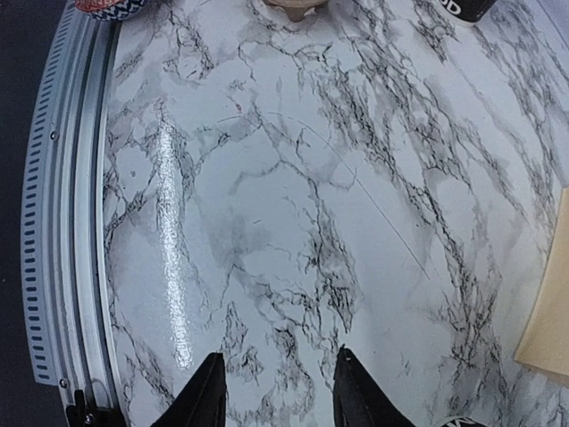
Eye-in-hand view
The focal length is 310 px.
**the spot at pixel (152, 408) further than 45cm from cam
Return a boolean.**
false

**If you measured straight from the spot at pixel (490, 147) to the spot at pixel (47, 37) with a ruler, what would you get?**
approximately 62.0cm

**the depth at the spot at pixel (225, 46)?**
approximately 29.9cm

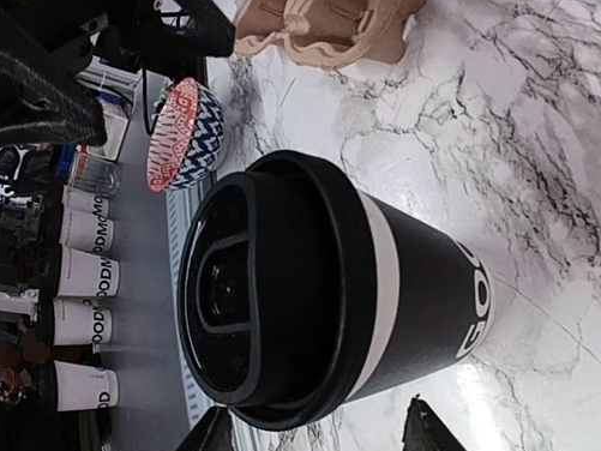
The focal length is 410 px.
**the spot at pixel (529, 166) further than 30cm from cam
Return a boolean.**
false

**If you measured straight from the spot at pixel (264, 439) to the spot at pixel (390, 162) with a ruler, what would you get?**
approximately 22.0cm

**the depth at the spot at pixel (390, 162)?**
approximately 24.0cm

